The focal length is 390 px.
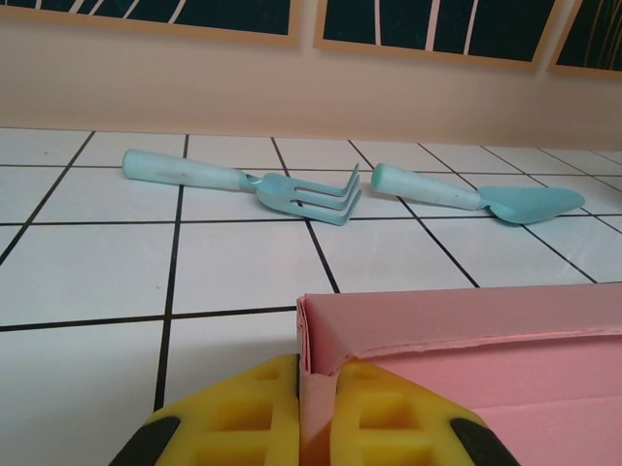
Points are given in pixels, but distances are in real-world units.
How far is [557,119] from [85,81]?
663 millimetres

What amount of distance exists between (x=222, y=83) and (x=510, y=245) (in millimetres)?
363

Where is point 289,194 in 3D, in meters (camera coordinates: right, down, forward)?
(-0.017, -0.035, 0.334)

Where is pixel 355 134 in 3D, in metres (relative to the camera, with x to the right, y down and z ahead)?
(0.064, -0.139, 0.531)

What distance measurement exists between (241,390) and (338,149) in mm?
413

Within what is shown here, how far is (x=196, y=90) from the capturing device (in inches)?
18.11

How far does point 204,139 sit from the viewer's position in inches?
17.43

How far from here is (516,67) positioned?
536mm

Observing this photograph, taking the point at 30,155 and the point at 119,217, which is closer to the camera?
the point at 119,217

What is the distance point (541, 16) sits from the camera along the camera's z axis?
507mm

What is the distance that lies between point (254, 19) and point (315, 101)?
4.68 inches

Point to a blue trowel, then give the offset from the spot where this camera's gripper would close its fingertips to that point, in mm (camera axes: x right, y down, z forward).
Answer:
[476,197], offset (153, -69, 260)

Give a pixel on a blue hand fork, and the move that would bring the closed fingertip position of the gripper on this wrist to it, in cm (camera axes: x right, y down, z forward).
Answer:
(302, 189), offset (-0.7, -7.6, 26.1)

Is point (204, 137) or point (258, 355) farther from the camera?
point (204, 137)

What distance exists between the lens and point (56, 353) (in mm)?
180

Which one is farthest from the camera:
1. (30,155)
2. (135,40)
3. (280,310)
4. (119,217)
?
(135,40)

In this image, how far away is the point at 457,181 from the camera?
0.423 m

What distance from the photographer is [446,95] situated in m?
0.534

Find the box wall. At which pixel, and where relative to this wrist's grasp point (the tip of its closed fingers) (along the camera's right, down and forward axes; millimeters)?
(466,331), offset (34, -13, -9)

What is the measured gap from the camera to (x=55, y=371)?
172 mm
